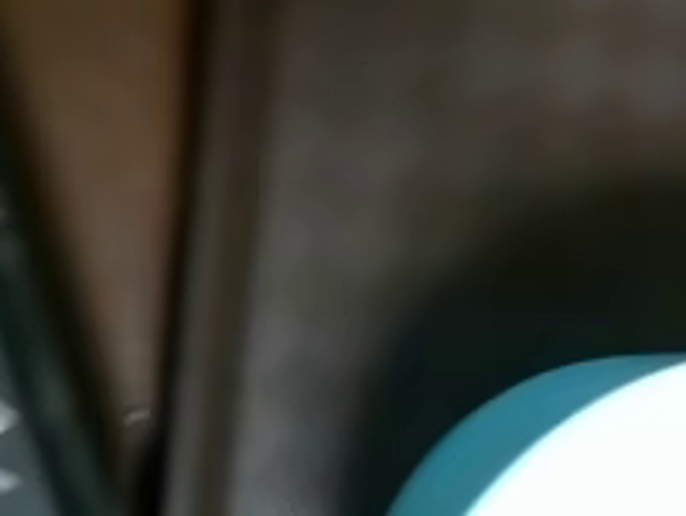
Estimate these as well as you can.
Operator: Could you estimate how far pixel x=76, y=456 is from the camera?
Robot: It's roughly 7.6 inches from the lens.
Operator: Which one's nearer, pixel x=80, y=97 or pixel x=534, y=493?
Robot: The closer one is pixel x=80, y=97.
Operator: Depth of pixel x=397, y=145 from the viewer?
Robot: 8.0 inches from the camera.
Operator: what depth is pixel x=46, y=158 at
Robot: The depth is 7.4 inches.
